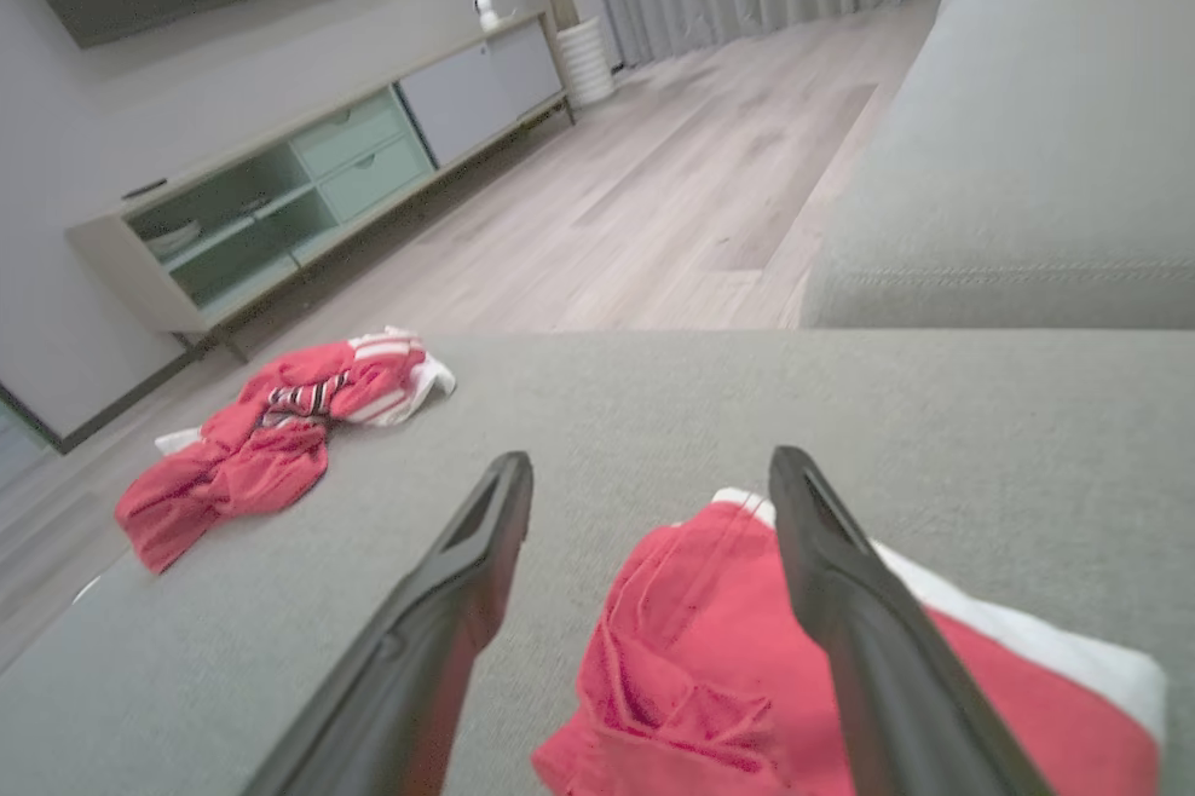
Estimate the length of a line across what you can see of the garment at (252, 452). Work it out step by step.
Real span ~ 23.6 cm
Endpoints: (130, 538), (416, 337)
Apparent span = sqrt((416 - 130)**2 + (538 - 337)**2) = 350 px
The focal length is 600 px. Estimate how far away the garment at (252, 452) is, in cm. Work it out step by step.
Distance from the camera = focal length * real span / apparent span = 600 * 23.6 / 350 = 40.5 cm
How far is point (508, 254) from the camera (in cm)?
180.0
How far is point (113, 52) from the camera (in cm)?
170.8
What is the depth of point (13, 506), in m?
1.556
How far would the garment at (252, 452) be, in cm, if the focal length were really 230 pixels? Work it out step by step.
Distance from the camera = focal length * real span / apparent span = 230 * 23.6 / 350 = 15.5 cm
